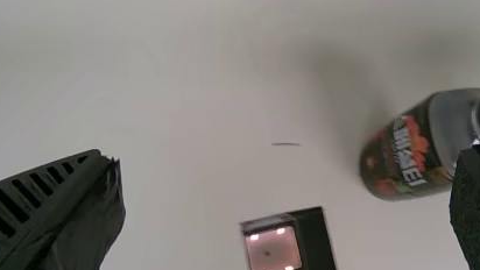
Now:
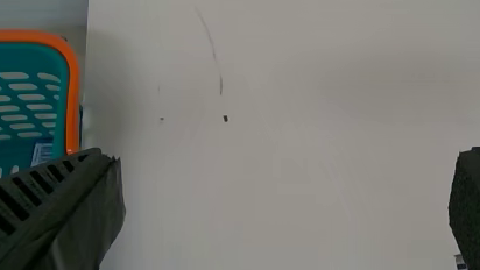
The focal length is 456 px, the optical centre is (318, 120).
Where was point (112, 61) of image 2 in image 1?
out of view
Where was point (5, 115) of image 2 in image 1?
out of view
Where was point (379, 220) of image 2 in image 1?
[144, 188]
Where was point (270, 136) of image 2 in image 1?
out of view
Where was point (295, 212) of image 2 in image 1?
hidden
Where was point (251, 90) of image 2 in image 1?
out of view
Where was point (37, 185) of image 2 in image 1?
on the gripper
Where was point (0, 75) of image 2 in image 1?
out of view
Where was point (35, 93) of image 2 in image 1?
out of view
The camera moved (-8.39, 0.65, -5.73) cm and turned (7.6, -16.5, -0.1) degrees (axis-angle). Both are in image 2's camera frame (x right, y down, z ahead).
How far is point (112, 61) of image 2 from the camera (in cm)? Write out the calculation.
Same point in image 1: out of view, so can't triangulate
Depth: about 43.8 cm
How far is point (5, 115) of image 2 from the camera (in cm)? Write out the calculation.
Same point in image 1: out of view, so can't triangulate
Depth: about 47.7 cm
